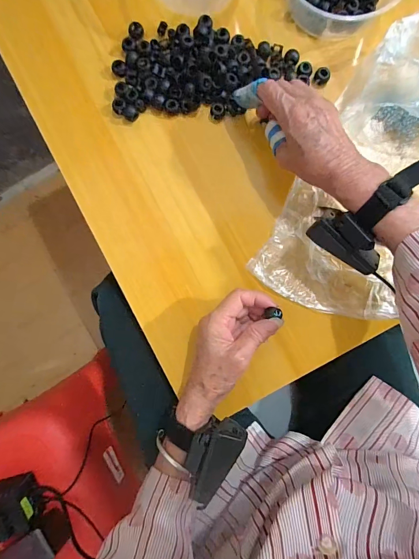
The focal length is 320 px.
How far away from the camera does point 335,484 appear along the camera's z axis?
0.896 ft

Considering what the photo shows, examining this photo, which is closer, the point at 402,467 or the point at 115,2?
the point at 402,467

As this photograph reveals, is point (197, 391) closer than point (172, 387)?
Yes

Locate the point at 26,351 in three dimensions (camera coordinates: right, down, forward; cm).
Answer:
(-52.2, 20.5, 95.3)

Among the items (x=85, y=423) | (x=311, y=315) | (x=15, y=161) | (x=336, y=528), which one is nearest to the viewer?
(x=336, y=528)

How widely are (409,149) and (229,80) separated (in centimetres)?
22.4

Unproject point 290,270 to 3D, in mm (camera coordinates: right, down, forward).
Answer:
(94, -11, 366)

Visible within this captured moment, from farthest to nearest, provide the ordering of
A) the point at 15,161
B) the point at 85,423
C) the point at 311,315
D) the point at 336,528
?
the point at 15,161, the point at 85,423, the point at 311,315, the point at 336,528

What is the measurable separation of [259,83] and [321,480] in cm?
37.0

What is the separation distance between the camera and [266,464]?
0.39m

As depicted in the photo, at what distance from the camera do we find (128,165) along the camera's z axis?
14.98 inches

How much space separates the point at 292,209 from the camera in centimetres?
36.5

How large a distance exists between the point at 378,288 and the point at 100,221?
0.33 meters

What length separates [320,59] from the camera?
0.37 meters

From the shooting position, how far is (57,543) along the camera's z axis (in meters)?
0.54

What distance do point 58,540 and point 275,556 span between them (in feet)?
1.53

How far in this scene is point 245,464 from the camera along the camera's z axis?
402mm

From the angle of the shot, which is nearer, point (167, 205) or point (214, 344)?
point (214, 344)

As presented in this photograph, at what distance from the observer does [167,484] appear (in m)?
0.31

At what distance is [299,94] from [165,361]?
0.31 m

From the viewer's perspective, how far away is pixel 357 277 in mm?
358

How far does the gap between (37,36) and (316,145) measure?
364mm

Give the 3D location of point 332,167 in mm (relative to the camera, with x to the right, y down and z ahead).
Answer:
(113, -103, 286)
